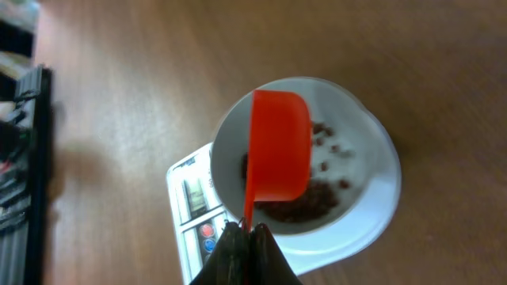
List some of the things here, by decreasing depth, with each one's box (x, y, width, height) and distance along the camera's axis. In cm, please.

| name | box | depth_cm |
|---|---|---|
| white kitchen scale | [166, 108, 235, 176] | 26.2 |
| brown bean | [313, 123, 12, 12] | 22.5 |
| white bowl | [211, 78, 167, 156] | 20.3 |

